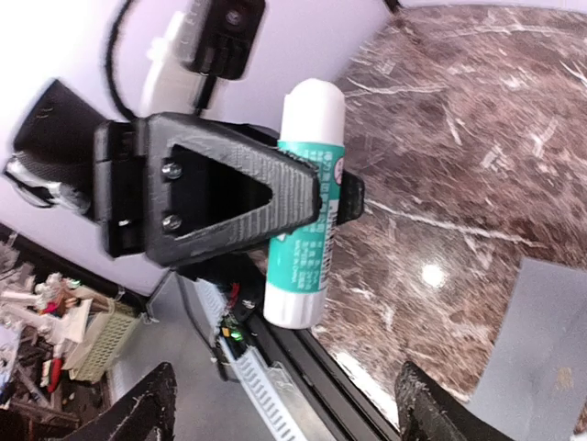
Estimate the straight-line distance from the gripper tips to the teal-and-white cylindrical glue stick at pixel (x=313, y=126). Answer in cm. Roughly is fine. 8 centimeters.
